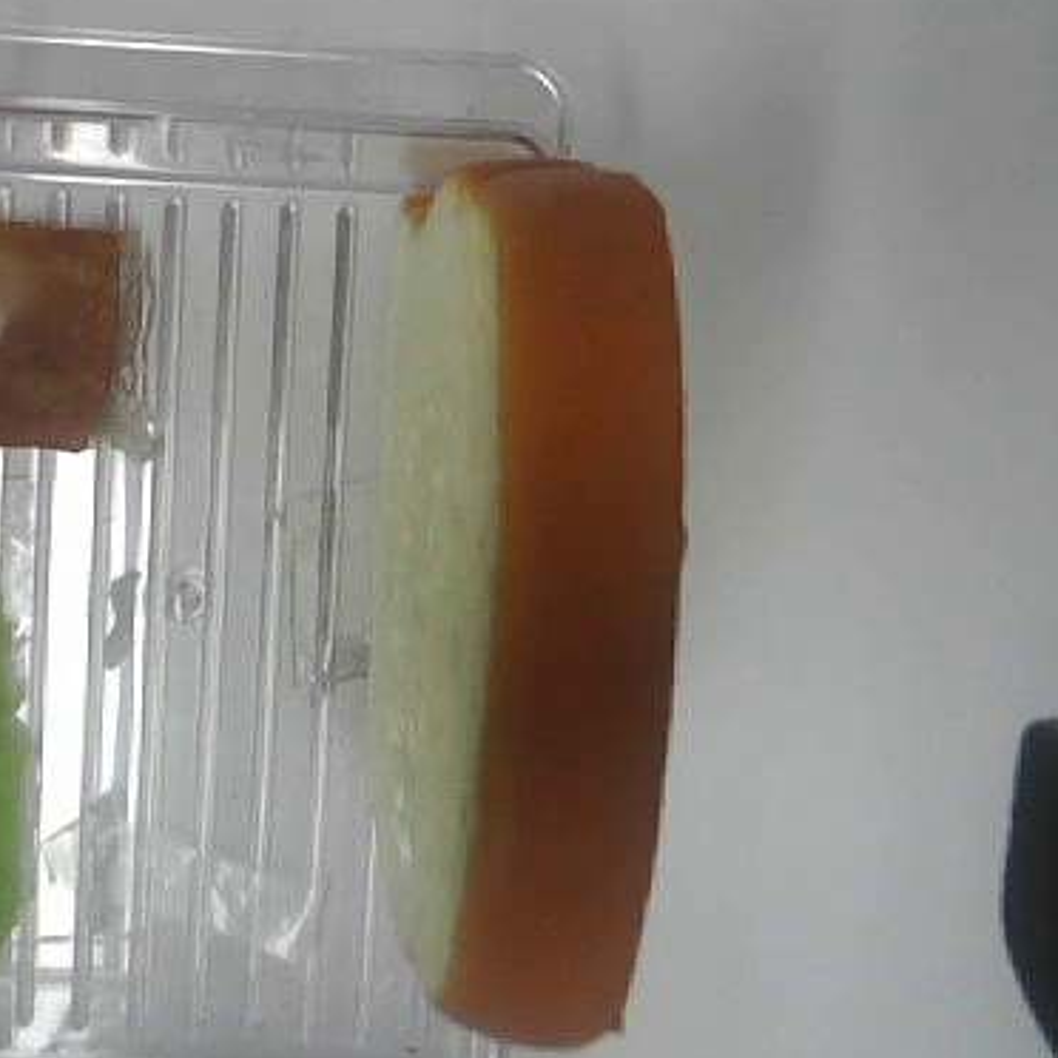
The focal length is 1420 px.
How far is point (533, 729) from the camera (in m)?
0.138
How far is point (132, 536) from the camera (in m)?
0.278
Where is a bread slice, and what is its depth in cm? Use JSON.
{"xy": [530, 567], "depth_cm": 13.9}
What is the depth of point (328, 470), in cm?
27.5
